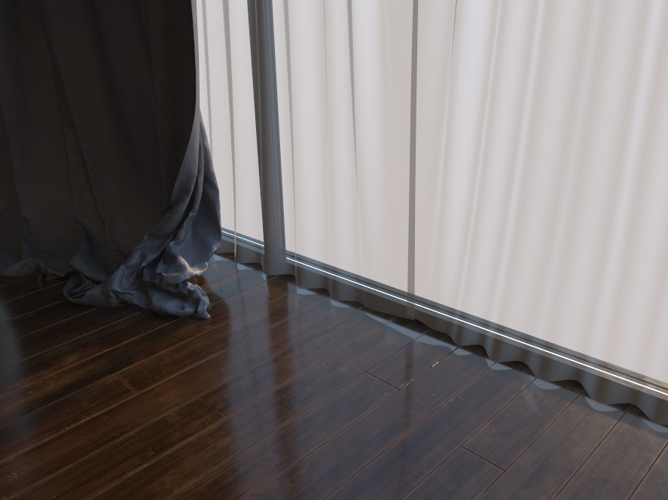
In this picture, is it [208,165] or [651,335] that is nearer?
[651,335]

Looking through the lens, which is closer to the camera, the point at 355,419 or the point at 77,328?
the point at 355,419

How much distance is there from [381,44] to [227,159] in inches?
33.1

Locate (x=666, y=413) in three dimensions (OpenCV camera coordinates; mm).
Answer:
(857, 426, 1636)

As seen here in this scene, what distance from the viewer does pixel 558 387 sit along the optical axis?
183 cm

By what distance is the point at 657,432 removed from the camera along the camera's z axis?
1.64 m

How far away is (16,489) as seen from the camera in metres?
1.59

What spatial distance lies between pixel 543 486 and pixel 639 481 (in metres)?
0.23

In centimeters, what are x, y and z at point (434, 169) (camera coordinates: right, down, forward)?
(29, -23, 189)

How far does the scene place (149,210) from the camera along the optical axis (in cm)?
262

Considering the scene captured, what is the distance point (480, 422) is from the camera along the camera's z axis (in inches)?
67.4

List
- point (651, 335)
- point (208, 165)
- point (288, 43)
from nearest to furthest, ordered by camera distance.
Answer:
point (651, 335) < point (288, 43) < point (208, 165)

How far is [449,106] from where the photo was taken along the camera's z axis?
1.71m

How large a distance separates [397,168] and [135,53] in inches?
41.1

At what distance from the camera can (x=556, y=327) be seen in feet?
5.76

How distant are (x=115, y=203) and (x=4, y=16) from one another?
78 cm

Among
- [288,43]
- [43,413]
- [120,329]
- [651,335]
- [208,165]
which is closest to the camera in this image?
[651,335]

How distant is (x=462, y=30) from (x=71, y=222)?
1785 mm

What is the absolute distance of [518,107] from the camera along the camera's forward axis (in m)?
1.67

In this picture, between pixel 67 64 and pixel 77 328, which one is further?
pixel 67 64

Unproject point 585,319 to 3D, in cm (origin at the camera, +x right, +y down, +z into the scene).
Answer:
(68, 19, 175)

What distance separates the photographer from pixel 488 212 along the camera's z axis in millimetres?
1801

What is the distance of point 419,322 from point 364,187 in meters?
0.49
